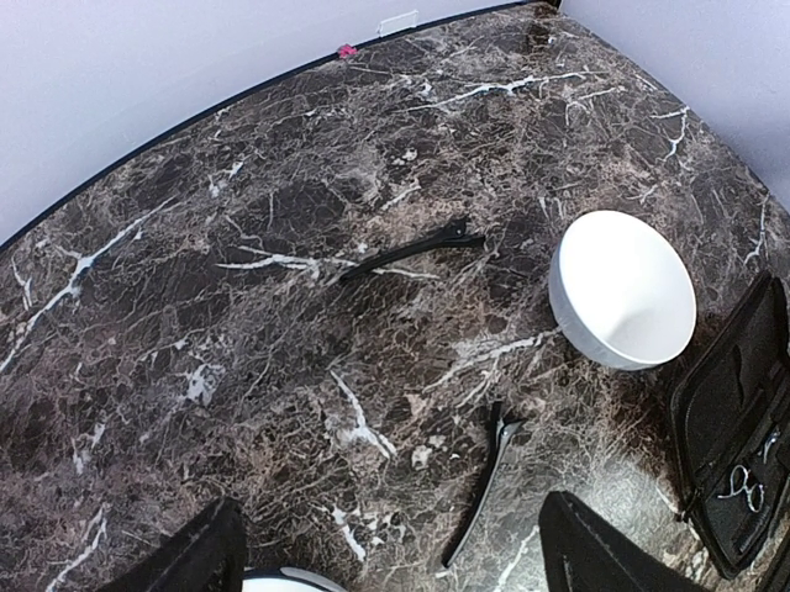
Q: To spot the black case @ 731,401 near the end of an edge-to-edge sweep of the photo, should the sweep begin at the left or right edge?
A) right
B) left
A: B
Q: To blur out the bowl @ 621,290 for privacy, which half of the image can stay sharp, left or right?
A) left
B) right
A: A
